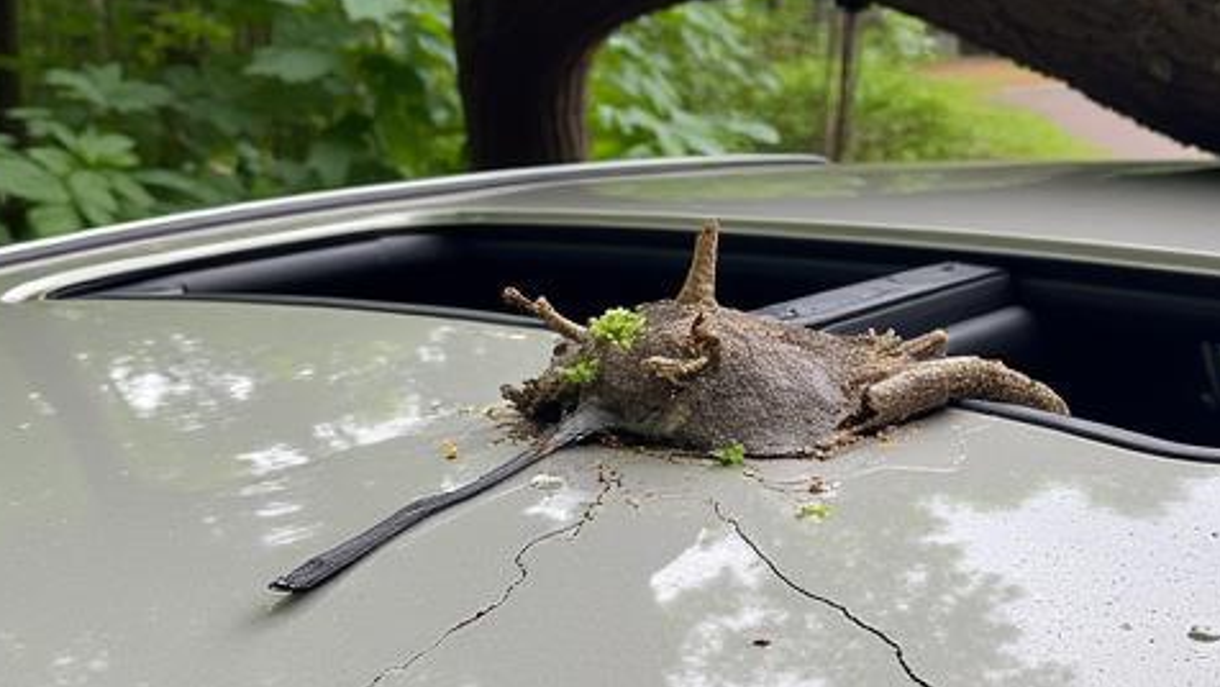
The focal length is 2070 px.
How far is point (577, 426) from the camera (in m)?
0.885
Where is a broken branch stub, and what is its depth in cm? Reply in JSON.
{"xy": [706, 396], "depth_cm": 88.7}
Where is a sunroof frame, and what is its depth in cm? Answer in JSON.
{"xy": [882, 298], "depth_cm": 108.6}
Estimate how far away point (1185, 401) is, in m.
1.467
